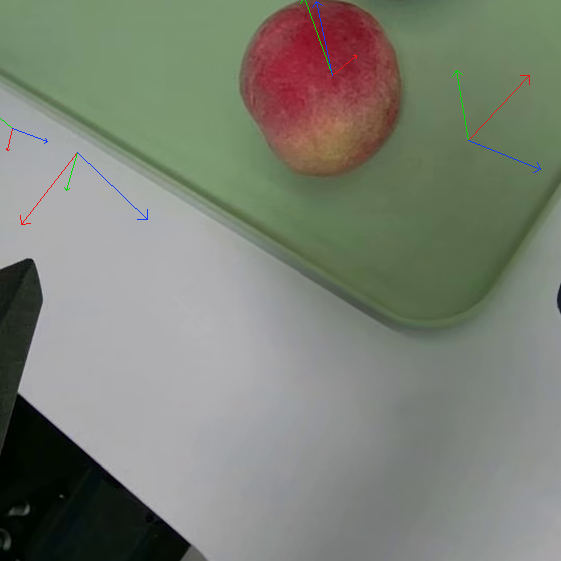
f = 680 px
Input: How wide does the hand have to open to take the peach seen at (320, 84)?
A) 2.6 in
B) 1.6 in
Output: A
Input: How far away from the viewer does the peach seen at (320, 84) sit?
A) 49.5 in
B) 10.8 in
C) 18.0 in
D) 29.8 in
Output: B
